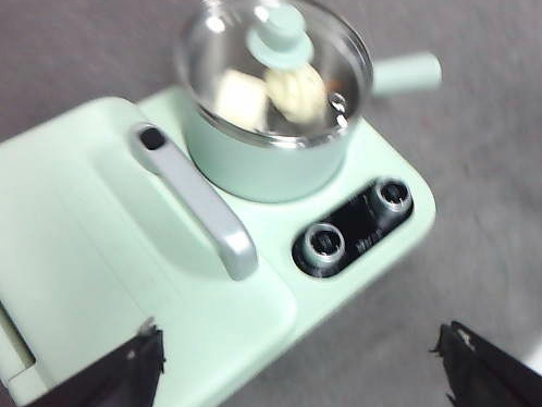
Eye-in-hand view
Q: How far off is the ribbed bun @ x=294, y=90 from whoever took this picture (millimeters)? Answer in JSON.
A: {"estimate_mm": 400}
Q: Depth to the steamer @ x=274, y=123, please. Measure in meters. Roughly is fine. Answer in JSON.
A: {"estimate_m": 0.42}
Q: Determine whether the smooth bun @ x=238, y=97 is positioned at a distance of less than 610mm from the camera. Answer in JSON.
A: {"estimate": true}
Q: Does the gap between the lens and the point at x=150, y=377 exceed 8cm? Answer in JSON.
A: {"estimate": true}
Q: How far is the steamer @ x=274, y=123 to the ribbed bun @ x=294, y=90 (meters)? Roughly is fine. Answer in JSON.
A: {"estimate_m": 0.03}
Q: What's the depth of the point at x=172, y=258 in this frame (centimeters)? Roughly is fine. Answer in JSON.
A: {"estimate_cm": 37}
